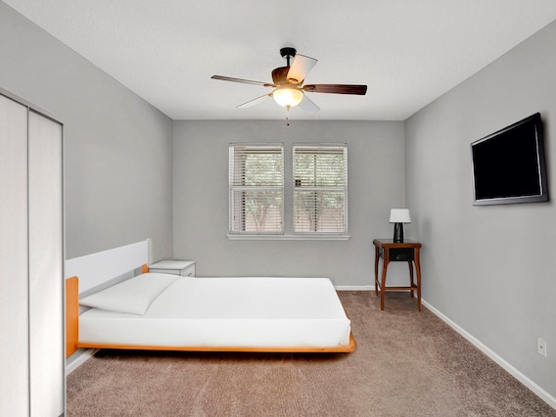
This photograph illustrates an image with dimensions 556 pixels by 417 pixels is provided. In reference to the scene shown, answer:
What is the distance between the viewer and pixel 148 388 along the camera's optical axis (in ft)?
7.66

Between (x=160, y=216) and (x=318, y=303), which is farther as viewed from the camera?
(x=160, y=216)

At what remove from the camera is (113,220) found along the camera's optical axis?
324 cm

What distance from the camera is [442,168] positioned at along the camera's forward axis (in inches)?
141

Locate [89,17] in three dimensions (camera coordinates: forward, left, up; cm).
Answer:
(219, 125, 128)

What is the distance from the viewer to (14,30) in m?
2.14

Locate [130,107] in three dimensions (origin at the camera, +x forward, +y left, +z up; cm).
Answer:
(360, 162, 112)

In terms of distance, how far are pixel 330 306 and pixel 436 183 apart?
2069 millimetres

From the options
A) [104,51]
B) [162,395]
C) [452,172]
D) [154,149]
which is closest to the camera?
[162,395]

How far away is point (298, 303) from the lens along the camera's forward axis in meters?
2.92

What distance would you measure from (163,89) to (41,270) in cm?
249

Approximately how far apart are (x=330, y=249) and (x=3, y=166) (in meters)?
3.96

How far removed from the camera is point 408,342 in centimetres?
303

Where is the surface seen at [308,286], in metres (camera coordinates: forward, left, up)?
(3.46, -0.34, -0.84)

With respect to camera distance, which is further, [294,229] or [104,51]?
[294,229]

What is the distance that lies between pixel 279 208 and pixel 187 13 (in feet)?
9.98

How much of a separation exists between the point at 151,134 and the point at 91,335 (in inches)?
95.3

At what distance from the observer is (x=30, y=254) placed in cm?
156

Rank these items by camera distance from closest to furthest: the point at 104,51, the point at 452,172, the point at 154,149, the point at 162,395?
the point at 162,395
the point at 104,51
the point at 452,172
the point at 154,149

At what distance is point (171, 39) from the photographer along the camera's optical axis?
2466 millimetres

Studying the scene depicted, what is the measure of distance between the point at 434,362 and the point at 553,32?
258 cm

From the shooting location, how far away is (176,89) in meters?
3.53

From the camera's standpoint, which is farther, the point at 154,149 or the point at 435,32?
the point at 154,149
